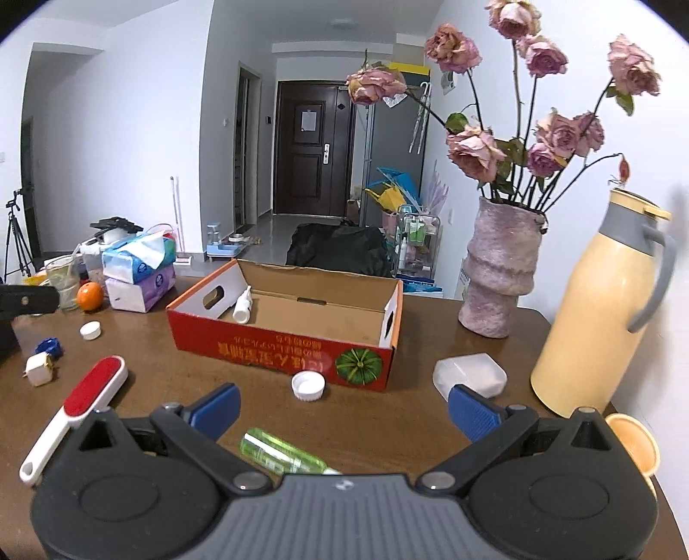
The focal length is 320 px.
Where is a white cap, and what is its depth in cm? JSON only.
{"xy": [307, 386], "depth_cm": 39.7}
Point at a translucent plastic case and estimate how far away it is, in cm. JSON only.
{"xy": [470, 375], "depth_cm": 39.3}
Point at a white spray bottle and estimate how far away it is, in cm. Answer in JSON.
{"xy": [242, 306], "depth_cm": 54.3}
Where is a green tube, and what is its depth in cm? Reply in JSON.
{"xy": [282, 452], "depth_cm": 28.7}
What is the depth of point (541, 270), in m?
0.806
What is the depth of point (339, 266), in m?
1.667
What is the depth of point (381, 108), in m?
2.570
